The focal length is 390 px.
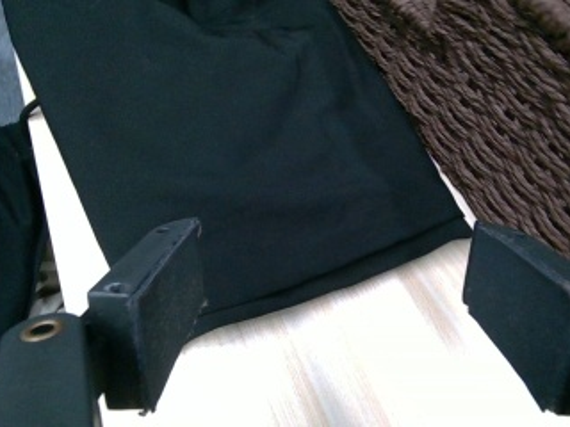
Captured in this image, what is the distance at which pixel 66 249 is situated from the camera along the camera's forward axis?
227mm

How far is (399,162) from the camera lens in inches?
9.14

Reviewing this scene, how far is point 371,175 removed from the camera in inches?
8.86

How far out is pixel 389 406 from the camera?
0.188 metres

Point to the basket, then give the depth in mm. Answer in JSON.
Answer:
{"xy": [542, 114], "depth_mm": 169}

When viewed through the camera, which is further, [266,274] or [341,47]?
[341,47]

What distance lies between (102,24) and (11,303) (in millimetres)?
202

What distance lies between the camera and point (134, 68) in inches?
9.62

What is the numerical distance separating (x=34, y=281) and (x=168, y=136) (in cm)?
16.8

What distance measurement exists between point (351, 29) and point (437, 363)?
23.4 cm

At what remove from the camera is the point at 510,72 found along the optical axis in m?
0.173

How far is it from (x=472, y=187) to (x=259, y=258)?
0.135 metres

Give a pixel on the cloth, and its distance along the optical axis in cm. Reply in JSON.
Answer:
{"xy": [230, 134], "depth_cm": 22.5}

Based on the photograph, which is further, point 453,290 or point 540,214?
point 453,290

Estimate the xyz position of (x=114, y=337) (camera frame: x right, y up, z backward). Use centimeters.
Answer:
(-2.9, -2.1, -6.7)

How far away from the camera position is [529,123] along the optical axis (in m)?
0.176

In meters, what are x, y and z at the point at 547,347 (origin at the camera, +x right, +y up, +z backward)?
(0.049, -0.025, -0.070)

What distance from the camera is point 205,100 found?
232mm

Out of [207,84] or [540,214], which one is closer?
[540,214]
